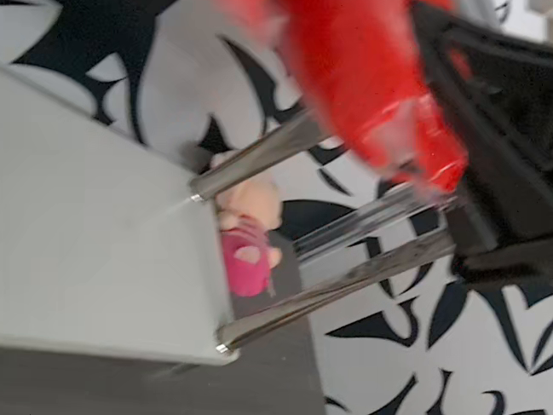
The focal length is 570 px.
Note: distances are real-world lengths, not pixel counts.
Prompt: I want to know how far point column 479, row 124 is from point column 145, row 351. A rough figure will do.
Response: 376 mm

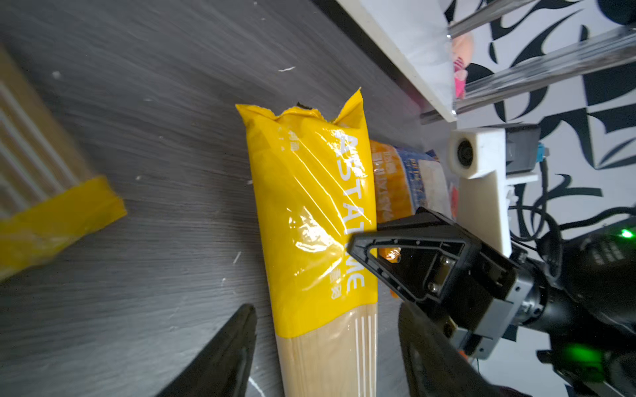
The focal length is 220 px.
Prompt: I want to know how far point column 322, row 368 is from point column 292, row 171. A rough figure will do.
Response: 139 mm

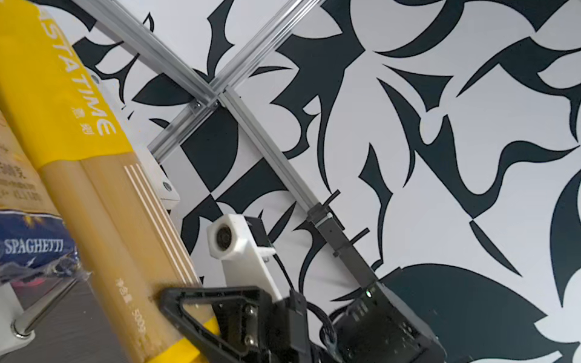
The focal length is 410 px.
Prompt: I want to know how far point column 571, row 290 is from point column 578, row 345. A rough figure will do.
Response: 74 mm

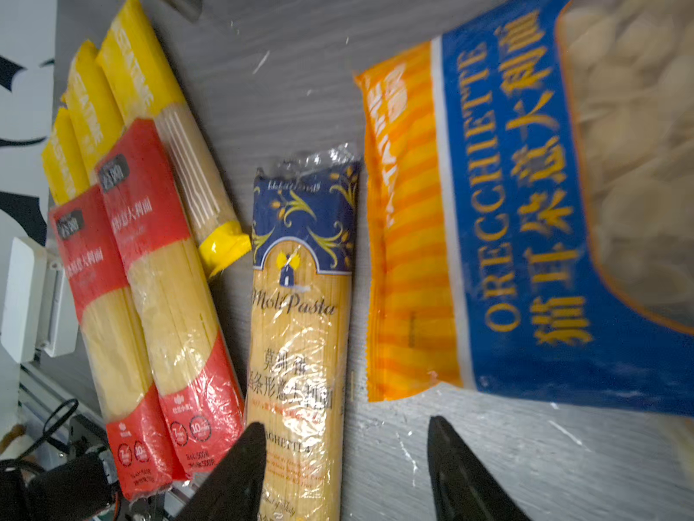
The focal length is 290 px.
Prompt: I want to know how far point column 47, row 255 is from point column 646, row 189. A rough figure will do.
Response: 544 mm

